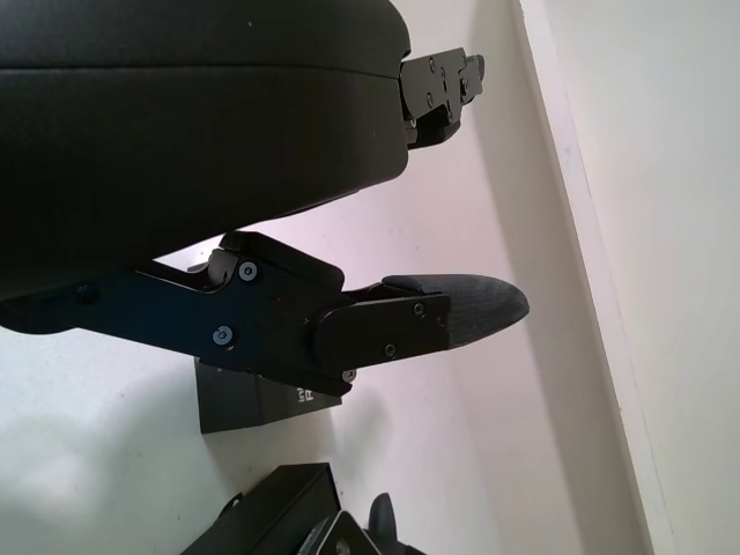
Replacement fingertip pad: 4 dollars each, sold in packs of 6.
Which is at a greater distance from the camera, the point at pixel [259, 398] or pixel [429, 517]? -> Pixel [429, 517] is deeper.
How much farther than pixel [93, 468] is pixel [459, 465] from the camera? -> It's 12.2 in deeper.
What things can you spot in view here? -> I can see black gripper parts with metal screws, a black box with white lettering, another dark boxy object with mechanical parts at the bottom, and a pale surface with a raised strip.
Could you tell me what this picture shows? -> It is a tilted close-up view of a black robotic gripper with jointed fingers in front of a pale surface, with dark boxy objects beyond it.
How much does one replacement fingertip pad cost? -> One replacement fingertip pad costs 4 dollars.
